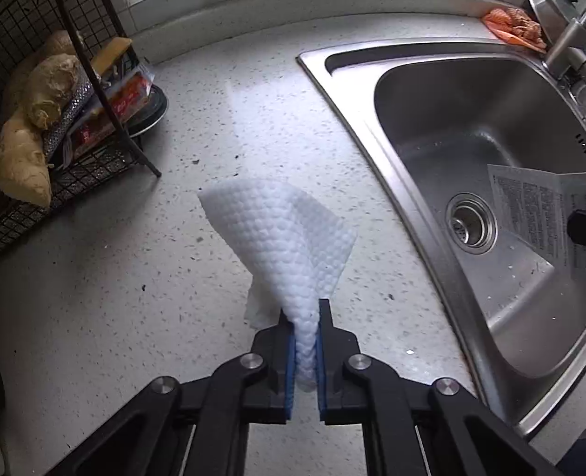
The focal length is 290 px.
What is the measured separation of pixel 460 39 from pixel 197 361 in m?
0.428

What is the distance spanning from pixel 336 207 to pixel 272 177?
0.047 meters

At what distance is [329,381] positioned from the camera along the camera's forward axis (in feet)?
0.219

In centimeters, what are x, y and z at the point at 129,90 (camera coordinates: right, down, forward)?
(-10.3, -9.1, 13.8)

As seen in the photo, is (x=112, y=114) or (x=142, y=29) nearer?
(x=112, y=114)

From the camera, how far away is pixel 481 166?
407 mm

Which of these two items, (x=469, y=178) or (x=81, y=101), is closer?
(x=81, y=101)

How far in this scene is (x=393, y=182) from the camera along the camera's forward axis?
0.182 m

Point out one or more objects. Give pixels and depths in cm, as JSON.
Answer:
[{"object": "speckled pale counter", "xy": [113, 254], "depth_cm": 17.0}, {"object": "white dimpled paper towel", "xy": [285, 239], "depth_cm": 10.0}]

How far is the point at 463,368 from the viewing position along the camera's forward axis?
0.491 ft

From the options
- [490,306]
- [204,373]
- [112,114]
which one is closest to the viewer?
[112,114]

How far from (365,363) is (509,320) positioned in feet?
1.283

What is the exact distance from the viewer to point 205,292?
164 mm

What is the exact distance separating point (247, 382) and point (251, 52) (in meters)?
0.264

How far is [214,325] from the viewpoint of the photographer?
0.523 ft

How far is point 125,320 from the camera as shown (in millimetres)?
158

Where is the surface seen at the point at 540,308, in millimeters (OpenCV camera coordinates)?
(363, 108, 290)

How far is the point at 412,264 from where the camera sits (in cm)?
17.0
